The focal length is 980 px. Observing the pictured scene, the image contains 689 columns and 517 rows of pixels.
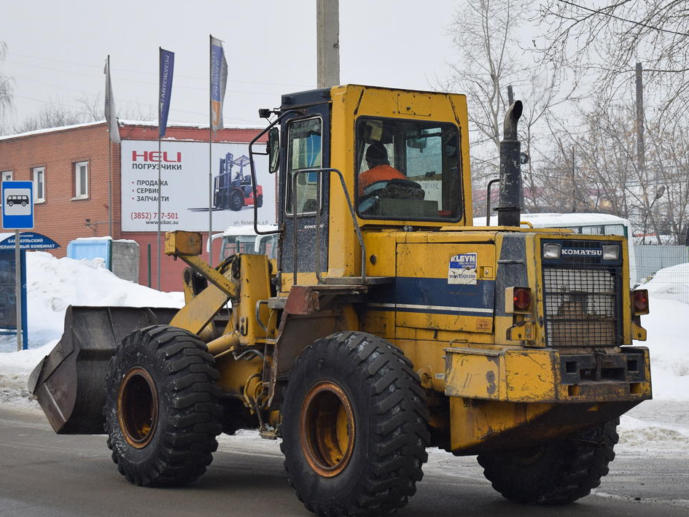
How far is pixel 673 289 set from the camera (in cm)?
2158

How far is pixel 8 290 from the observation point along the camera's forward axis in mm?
18524

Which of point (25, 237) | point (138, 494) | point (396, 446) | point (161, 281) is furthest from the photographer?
point (161, 281)

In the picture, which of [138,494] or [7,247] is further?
[7,247]

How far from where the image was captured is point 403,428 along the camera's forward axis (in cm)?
634

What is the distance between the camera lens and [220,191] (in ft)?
132

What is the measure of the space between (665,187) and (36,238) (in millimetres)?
25400

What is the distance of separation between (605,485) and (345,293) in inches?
122

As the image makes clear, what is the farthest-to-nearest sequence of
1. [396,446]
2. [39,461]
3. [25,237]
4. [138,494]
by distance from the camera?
[25,237] → [39,461] → [138,494] → [396,446]

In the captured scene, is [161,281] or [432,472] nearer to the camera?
[432,472]

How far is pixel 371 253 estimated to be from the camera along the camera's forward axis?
7.48 meters

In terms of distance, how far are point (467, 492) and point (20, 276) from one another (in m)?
11.7

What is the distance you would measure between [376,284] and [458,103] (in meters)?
1.83

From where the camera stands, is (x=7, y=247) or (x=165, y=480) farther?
(x=7, y=247)

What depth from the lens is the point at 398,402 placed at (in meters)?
6.36

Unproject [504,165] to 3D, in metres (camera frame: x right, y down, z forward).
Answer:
(1.22, -0.71, 7.45)

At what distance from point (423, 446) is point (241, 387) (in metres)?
2.38

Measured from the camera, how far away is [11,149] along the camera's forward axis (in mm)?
42946

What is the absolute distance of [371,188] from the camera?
7.64 metres

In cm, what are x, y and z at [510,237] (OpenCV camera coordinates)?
(111, -14, 654)

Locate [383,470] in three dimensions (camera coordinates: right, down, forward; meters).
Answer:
(0.25, 1.37, 6.33)

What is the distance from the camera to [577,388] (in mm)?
6263

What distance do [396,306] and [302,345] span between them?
32.7 inches
